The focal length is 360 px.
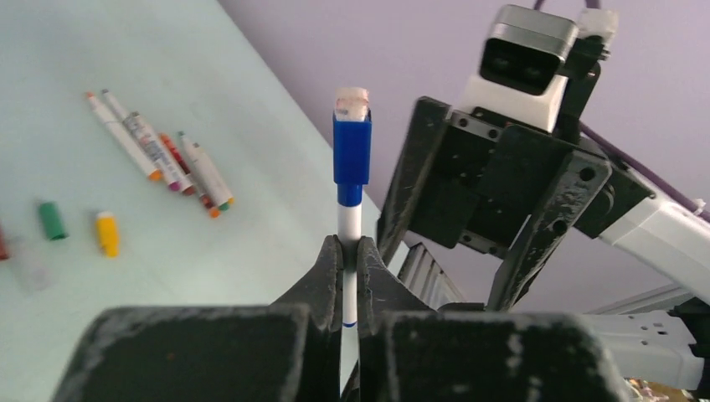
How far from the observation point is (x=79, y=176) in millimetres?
326

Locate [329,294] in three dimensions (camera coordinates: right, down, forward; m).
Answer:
(-0.007, 0.022, 0.087)

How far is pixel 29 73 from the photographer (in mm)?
340

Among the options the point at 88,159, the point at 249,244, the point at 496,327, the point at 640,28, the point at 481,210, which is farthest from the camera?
the point at 640,28

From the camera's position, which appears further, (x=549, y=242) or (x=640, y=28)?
(x=640, y=28)

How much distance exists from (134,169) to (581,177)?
39.6 cm

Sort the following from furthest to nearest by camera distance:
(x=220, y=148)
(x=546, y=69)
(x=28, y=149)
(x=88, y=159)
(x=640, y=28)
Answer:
1. (x=640, y=28)
2. (x=220, y=148)
3. (x=88, y=159)
4. (x=28, y=149)
5. (x=546, y=69)

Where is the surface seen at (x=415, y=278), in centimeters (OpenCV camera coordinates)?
(10.9, 14.4, 67.6)

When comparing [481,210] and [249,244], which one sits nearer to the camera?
[481,210]

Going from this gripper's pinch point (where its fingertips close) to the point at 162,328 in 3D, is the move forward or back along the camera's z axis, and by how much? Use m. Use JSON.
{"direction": "back", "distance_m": 0.116}

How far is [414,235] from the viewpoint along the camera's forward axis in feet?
2.507

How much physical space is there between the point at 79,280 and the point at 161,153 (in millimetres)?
158

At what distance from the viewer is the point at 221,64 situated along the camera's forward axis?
576 mm

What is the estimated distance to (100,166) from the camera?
0.344 m

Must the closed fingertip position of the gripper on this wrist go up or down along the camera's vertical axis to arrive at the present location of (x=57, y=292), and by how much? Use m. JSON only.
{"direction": "down", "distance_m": 0.052}

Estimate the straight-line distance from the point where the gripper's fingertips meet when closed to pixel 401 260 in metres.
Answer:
0.555

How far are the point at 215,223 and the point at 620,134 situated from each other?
62.1cm

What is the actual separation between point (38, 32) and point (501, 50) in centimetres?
45.3

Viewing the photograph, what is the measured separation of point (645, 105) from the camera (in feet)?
1.797

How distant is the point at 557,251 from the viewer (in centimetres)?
67.1

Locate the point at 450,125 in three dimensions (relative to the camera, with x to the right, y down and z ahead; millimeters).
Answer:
(61, -50, 234)

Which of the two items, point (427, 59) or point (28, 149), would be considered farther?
point (427, 59)

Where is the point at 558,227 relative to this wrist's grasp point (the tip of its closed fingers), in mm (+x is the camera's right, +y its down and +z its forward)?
(116, -3, 53)

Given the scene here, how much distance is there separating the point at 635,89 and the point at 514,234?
1.548ft

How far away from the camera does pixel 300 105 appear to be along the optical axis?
73.3 centimetres

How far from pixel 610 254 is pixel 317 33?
0.669 m

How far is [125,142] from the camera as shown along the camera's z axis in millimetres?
370
